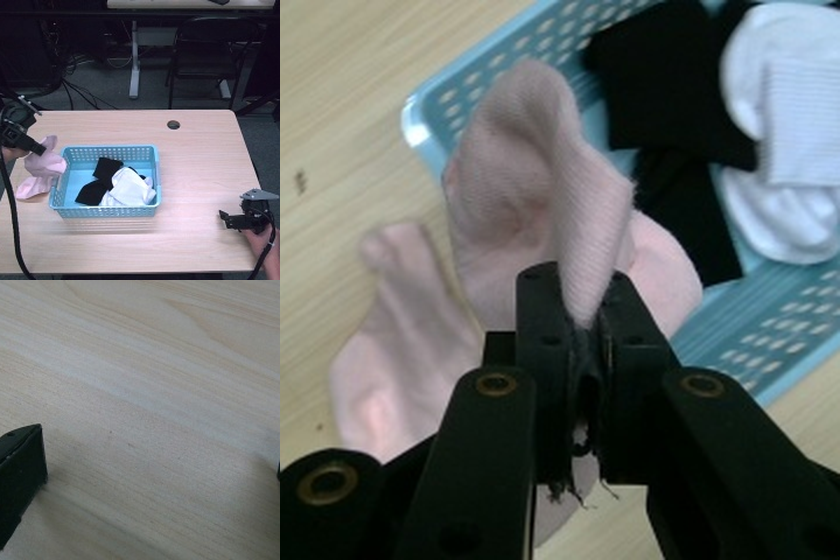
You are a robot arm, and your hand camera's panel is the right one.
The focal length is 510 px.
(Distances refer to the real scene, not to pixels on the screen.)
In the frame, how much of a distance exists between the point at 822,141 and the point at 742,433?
0.936 ft

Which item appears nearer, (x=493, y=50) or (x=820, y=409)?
(x=493, y=50)

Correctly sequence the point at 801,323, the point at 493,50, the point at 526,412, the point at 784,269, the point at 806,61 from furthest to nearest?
1. the point at 784,269
2. the point at 806,61
3. the point at 801,323
4. the point at 493,50
5. the point at 526,412

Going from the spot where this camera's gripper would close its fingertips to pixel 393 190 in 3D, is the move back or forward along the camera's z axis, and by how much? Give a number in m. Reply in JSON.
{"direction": "forward", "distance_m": 0.195}

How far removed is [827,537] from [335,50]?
354 mm

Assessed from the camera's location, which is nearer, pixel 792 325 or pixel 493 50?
pixel 493 50

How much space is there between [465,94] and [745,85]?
159 mm

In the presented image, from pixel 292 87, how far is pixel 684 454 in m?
0.335

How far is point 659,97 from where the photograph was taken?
292 mm

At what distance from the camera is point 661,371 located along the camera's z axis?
3.23 inches

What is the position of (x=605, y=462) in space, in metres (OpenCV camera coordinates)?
(0.007, 0.030, 0.083)

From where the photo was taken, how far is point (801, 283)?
0.314m

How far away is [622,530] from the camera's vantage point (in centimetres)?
30.6

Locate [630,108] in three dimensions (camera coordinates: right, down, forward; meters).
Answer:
(0.040, -0.098, 0.292)

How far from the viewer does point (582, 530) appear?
0.304 m

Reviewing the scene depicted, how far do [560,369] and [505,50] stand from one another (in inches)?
8.23

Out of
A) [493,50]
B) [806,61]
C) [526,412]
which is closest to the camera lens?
[526,412]

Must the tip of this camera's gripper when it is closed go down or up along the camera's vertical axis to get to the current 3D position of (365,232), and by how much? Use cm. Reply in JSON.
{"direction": "up", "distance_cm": 3.6}

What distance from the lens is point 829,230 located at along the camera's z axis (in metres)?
0.306

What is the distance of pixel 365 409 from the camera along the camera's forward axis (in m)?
0.298

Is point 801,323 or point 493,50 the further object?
point 801,323

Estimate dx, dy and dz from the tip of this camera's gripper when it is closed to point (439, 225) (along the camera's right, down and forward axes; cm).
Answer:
(-7.7, -4.0, 19.6)

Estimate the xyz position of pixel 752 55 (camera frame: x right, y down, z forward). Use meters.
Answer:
(0.107, -0.126, 0.290)

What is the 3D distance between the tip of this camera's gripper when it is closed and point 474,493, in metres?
0.063

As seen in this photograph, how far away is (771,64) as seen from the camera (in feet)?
0.955

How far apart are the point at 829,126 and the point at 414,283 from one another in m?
0.260

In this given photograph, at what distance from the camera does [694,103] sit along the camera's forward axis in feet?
0.967
